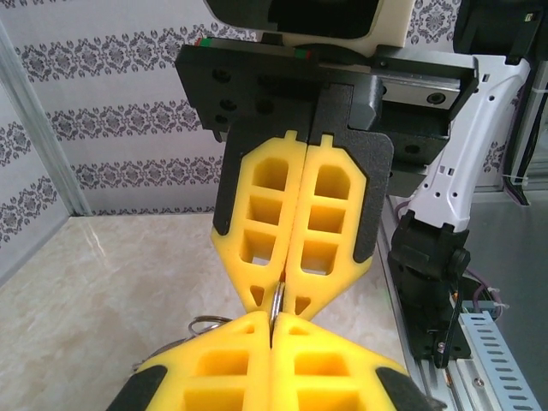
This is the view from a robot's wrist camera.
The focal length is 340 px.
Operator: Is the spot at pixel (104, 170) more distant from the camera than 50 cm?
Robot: Yep.
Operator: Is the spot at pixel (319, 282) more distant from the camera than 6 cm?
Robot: Yep.
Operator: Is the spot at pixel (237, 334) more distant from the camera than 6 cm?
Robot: Yep.
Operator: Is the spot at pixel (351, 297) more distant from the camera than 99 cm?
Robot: Nope.
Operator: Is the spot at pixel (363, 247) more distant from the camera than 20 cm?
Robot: Nope.
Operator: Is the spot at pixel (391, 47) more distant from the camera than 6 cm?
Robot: Yep.
